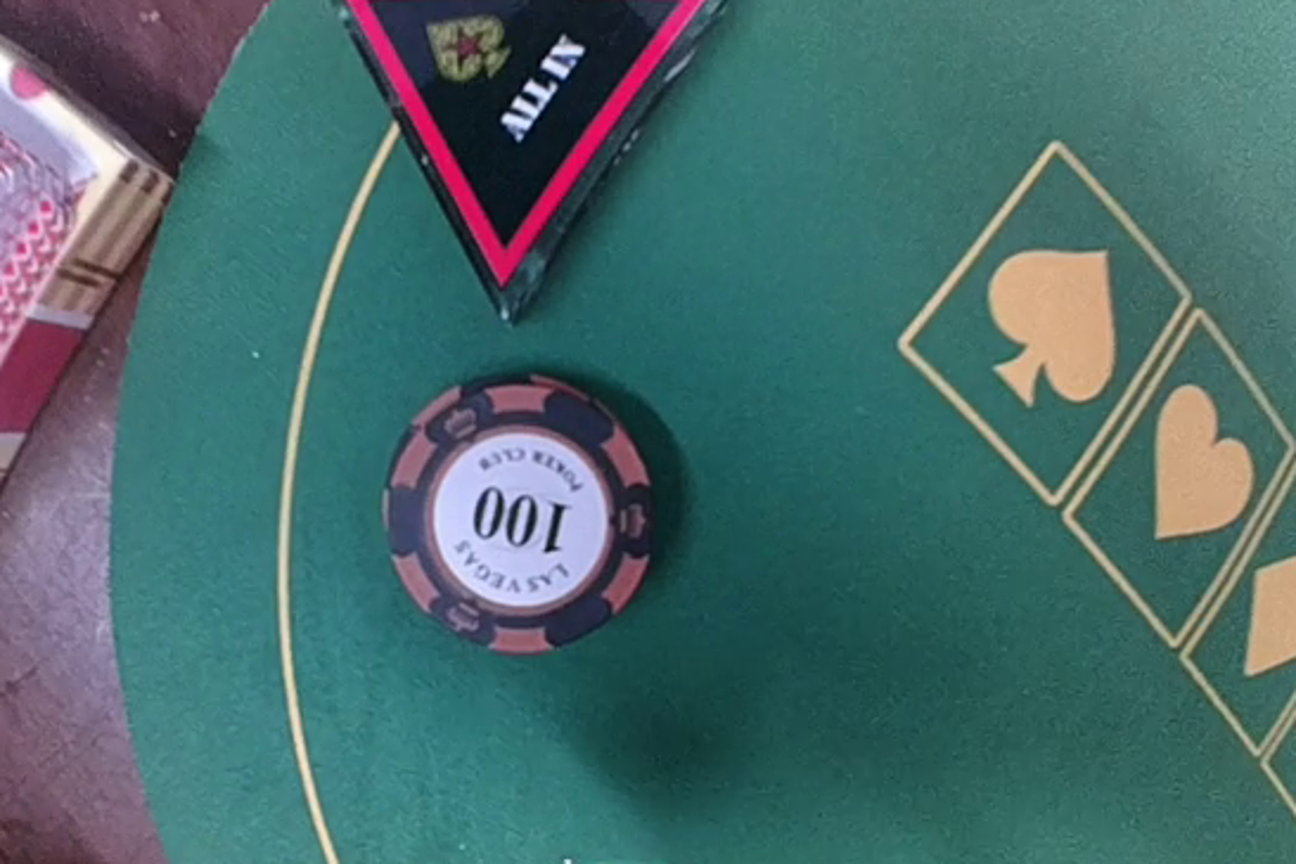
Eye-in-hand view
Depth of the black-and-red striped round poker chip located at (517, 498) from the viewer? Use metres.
0.117

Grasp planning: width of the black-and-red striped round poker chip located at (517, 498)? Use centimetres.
4.0

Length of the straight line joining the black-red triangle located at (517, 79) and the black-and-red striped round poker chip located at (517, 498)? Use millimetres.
65

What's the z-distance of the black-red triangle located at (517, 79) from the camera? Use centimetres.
11.3

